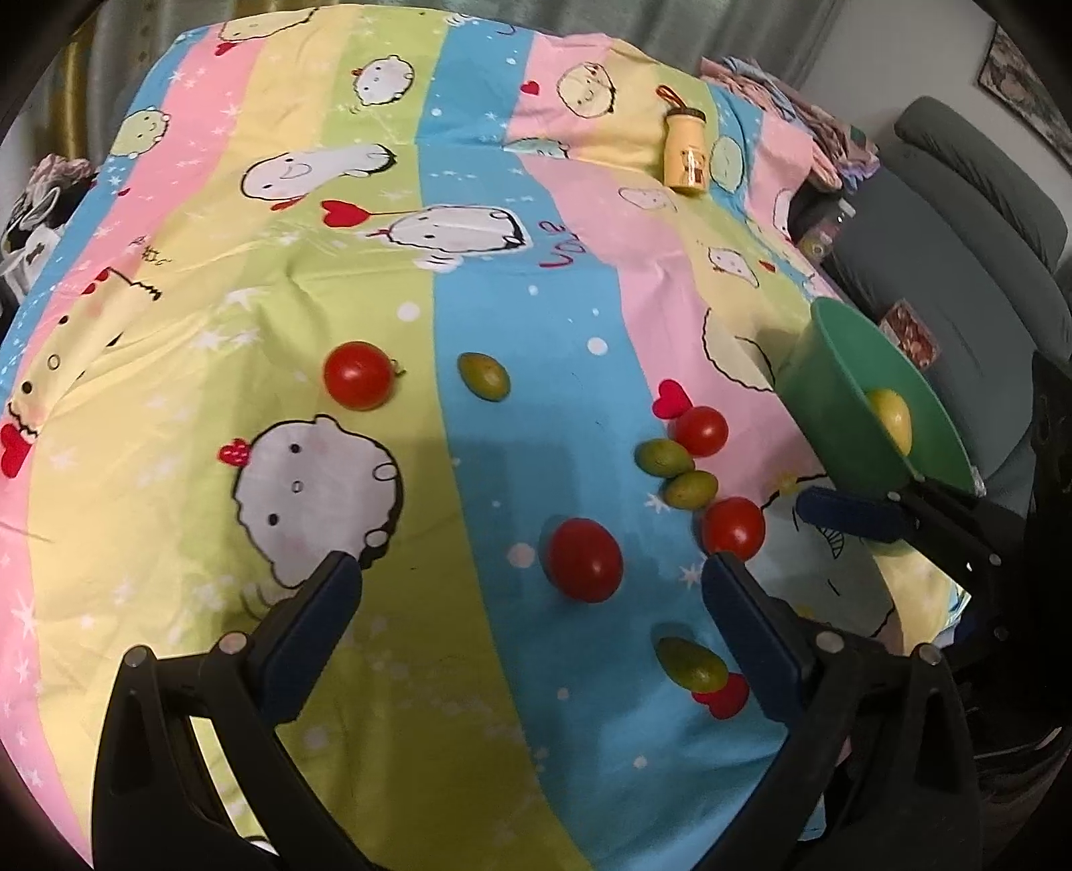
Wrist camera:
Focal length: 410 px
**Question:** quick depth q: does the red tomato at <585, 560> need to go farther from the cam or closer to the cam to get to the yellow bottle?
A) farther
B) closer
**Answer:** A) farther

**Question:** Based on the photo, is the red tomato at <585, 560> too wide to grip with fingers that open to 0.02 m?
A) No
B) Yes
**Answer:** B) Yes

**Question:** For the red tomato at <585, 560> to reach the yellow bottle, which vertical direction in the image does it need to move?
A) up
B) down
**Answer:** A) up

